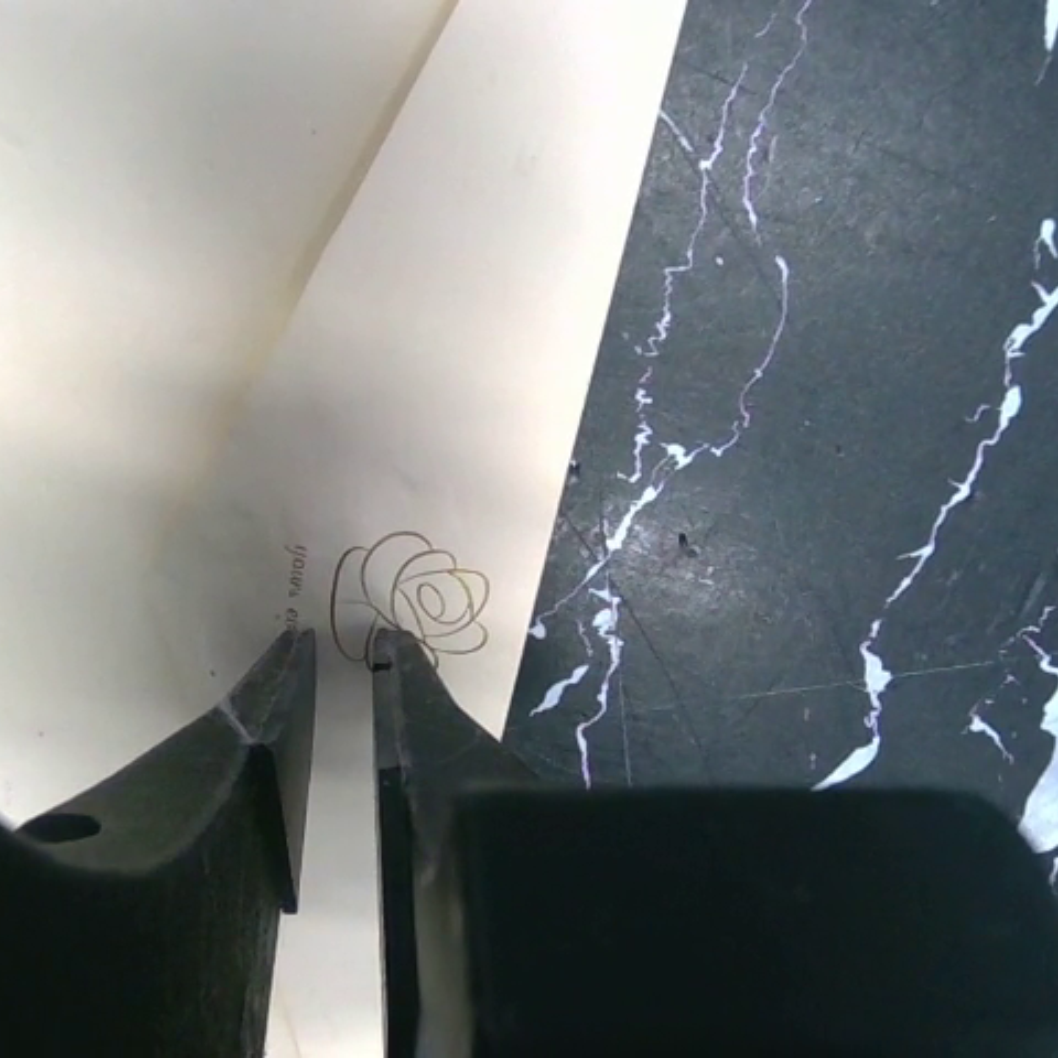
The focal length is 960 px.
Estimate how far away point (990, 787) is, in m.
0.157
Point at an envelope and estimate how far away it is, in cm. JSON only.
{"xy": [221, 232], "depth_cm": 13.0}
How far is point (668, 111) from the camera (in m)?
0.122
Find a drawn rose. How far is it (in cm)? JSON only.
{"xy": [404, 589], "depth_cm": 14.9}
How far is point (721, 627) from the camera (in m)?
0.149
